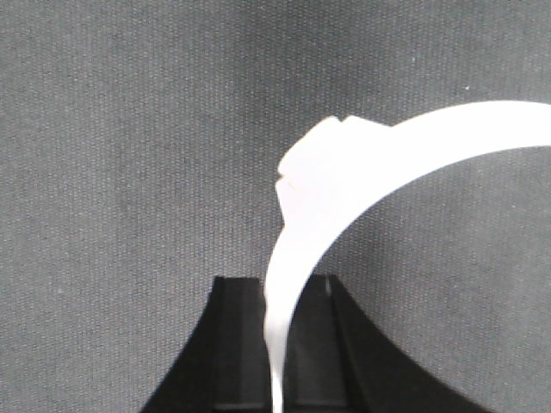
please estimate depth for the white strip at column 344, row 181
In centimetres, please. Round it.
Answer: It's roughly 10 cm from the lens.
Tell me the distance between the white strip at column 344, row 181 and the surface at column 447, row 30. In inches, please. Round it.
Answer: Around 5 in.
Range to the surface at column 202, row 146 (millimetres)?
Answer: That's 210 mm.
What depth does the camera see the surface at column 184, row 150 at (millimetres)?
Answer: Roughly 211 mm.
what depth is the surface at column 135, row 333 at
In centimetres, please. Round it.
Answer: It's 22 cm away.
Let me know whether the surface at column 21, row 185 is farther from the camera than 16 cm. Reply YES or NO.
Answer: YES
